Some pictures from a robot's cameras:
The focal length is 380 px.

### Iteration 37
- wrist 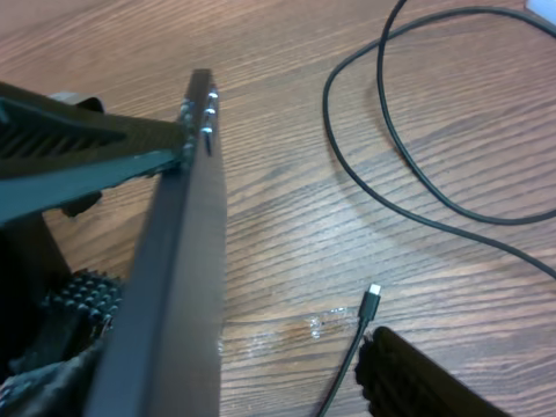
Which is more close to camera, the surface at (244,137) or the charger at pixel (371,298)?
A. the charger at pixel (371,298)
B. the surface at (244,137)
A
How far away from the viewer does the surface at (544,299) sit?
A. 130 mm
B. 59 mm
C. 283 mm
C
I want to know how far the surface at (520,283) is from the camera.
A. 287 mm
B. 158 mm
A
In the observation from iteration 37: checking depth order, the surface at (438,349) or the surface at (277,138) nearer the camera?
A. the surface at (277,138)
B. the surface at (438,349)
B
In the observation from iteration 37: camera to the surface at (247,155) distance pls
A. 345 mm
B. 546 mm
A

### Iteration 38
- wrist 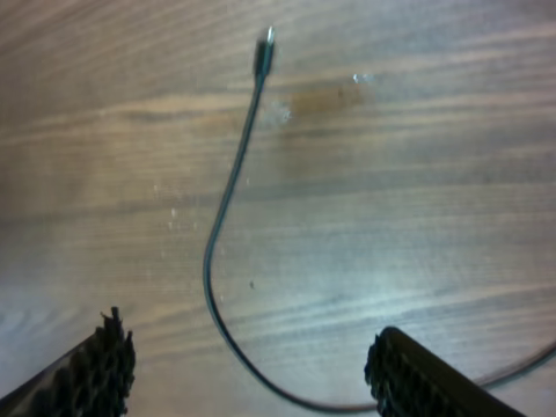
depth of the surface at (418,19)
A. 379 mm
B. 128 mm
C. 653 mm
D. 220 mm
D
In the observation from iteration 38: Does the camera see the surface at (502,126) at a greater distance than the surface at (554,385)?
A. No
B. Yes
A
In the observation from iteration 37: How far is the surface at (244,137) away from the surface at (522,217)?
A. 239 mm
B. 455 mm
A
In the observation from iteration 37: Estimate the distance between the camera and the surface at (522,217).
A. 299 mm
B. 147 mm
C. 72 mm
A
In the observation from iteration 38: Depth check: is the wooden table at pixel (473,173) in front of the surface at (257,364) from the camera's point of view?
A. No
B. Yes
B
